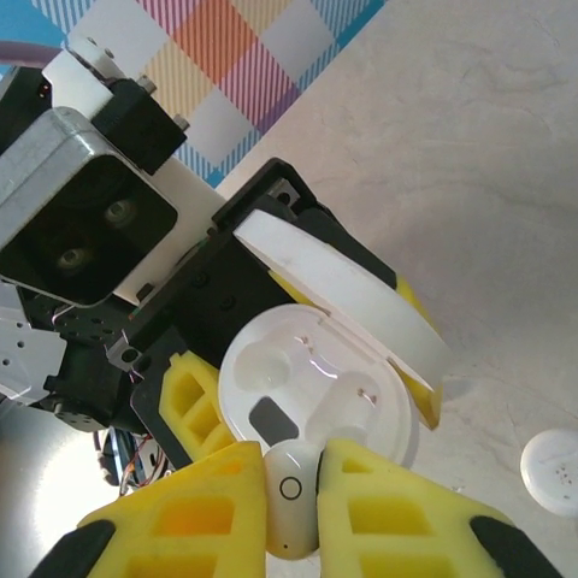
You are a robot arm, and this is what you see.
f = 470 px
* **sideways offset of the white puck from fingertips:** 161 mm right
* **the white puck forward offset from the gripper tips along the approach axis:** 127 mm
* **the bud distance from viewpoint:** 85 mm
